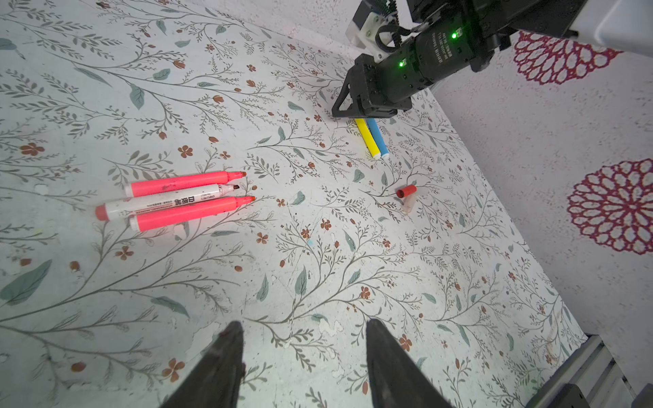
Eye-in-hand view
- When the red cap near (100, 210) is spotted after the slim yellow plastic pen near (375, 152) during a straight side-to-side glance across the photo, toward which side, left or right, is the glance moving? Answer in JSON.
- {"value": "left"}
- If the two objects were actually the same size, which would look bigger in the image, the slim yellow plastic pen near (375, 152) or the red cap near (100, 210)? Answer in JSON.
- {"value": "the red cap"}
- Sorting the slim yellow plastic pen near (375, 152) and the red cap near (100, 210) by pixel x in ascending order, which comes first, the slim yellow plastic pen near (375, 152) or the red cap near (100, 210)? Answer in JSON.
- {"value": "the red cap"}
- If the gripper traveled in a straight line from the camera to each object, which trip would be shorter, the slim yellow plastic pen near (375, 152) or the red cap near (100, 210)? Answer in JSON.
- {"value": "the red cap"}
